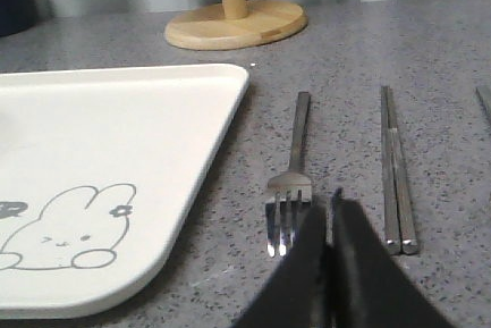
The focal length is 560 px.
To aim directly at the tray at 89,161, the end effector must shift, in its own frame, down.
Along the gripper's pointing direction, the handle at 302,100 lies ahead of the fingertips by 28 centimetres.
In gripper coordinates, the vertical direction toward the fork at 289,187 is down.
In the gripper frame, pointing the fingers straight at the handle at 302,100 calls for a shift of 2 centimetres to the left and 8 centimetres down.
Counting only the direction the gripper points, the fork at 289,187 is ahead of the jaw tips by 15 centimetres.
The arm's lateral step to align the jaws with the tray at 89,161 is 15 centimetres to the left.
